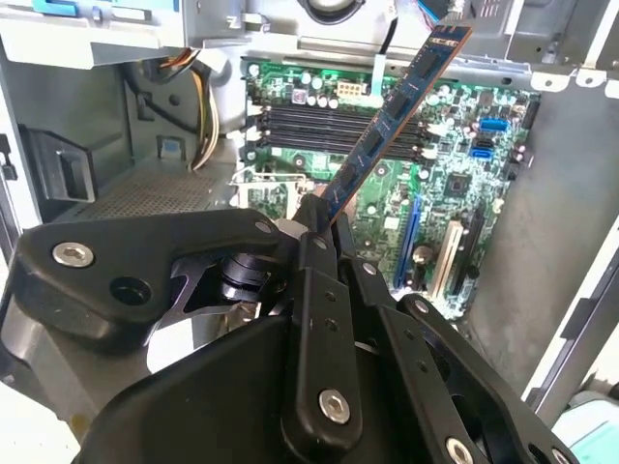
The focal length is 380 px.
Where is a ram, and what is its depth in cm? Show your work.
Pixel: (387, 110)
Opposite edges: (328, 201), (456, 26)
Size in the image = √((456 - 328)² + (201 - 26)²) = 217 px
True size ≈ 7.8 cm
Distance = focal length × true size / size in the image = 380 × 7.8 / 217 = 13.7 cm
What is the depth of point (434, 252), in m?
0.38
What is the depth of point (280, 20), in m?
0.31
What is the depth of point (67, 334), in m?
0.07
